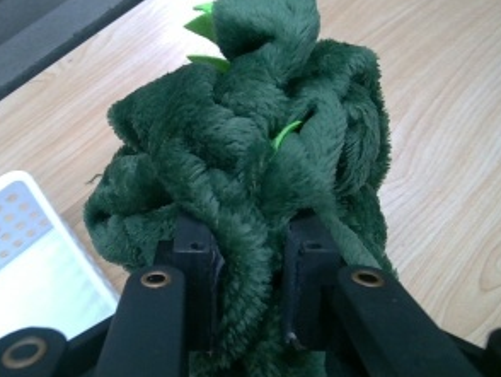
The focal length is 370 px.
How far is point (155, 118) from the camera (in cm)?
9.6
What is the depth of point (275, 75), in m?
0.085
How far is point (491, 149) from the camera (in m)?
0.309
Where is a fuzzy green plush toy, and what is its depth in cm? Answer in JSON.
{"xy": [251, 132], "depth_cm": 8.1}
